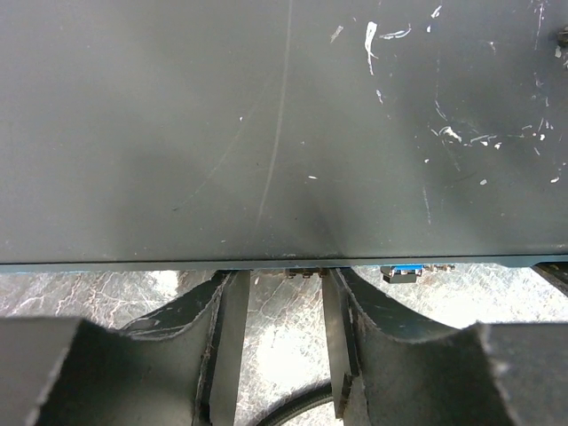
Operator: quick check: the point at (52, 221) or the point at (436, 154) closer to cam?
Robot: point at (52, 221)
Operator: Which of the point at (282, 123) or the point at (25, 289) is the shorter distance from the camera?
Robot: point at (282, 123)
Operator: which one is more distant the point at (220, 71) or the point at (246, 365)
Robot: point at (246, 365)
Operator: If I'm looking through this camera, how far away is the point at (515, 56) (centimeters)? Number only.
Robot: 12.3
